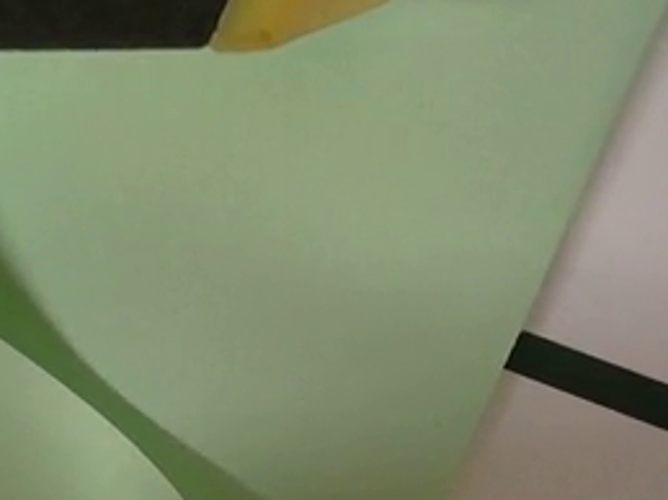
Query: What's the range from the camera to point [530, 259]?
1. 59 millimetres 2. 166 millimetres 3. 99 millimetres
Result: 3
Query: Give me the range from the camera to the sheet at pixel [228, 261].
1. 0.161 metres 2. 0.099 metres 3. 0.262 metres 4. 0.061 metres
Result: 2
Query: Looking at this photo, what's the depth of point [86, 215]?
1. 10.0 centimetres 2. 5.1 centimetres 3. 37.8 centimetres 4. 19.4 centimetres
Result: 1
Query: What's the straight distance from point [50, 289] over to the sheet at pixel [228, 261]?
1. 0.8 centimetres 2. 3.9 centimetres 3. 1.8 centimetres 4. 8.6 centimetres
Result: 3
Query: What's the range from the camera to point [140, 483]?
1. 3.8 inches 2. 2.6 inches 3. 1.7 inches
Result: 1
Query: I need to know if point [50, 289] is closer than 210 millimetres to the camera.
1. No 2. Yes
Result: 2
